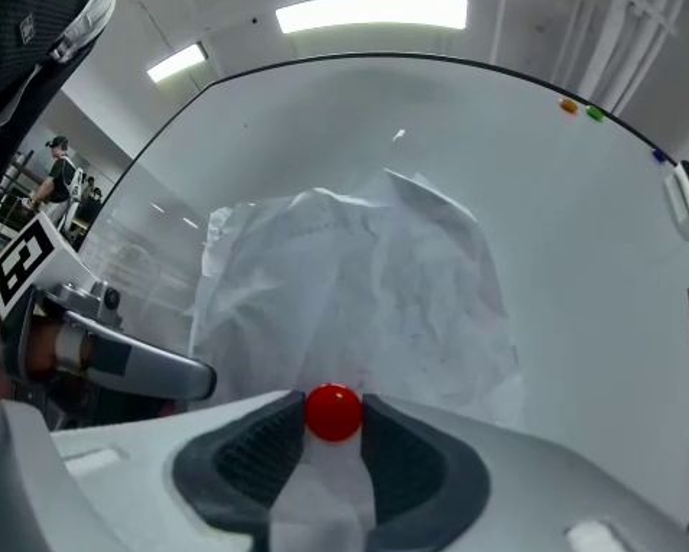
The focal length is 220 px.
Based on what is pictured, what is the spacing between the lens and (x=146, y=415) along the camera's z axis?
10.5 centimetres

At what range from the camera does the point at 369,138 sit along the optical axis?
0.703 ft

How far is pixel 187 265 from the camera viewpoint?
0.652 feet

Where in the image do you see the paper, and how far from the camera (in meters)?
[363, 285], 0.148 meters

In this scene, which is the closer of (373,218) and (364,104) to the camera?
(373,218)

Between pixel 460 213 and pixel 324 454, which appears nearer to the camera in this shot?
pixel 324 454

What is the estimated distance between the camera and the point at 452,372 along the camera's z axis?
117 mm

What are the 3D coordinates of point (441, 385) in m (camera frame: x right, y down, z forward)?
(0.058, 0.064, 0.116)

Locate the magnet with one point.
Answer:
(335, 412)

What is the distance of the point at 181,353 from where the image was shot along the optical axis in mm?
161

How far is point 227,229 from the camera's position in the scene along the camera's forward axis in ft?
0.526

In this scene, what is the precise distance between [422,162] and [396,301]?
0.138 meters

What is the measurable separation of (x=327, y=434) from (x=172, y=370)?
0.094m

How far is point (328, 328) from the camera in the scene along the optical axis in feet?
0.471

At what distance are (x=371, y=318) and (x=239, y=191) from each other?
20.1 centimetres

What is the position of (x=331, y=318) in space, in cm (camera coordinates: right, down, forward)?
(-0.9, 2.9, 14.5)

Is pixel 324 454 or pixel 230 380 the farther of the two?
pixel 230 380

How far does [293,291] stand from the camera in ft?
0.503

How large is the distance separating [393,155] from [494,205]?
0.104 meters
